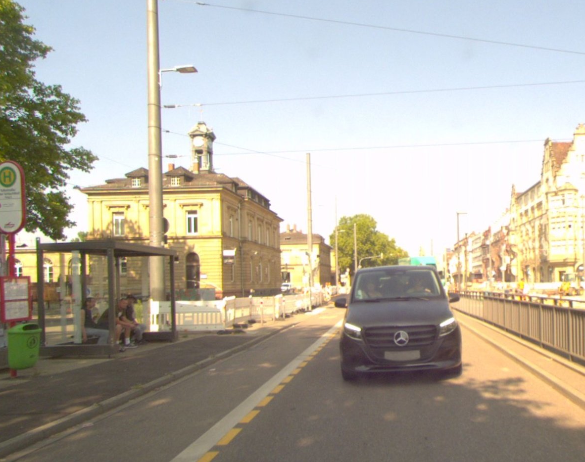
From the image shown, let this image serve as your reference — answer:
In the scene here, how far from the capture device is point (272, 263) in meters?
57.4

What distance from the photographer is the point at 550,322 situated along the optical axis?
6.88 meters

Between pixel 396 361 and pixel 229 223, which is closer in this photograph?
pixel 396 361

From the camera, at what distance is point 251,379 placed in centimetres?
848

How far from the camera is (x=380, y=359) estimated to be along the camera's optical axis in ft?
20.5

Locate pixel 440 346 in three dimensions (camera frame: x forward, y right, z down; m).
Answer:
(6.71, 2.38, 1.83)

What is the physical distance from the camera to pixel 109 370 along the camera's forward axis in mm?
9687

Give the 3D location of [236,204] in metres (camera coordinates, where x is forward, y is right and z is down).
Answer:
(47.74, -4.75, -2.40)

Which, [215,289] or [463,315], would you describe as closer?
[463,315]

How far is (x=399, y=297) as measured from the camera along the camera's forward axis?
9.18 m

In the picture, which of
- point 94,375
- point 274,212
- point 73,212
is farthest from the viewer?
point 274,212

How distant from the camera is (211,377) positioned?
29.8 feet

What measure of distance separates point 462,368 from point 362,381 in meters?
2.54

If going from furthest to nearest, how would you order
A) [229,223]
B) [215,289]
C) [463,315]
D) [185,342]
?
[229,223] → [215,289] → [463,315] → [185,342]

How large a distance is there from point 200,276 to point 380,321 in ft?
127

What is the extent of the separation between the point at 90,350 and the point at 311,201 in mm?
32606

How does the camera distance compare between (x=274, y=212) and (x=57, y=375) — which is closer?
(x=57, y=375)

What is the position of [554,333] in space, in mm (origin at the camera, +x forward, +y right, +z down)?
(6635, 4385, 1685)

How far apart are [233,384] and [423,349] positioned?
138 inches

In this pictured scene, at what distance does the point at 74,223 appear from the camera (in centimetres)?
2825

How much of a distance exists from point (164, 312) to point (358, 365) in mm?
9762

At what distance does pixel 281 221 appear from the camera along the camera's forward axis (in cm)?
6411

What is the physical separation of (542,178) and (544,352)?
2923 inches
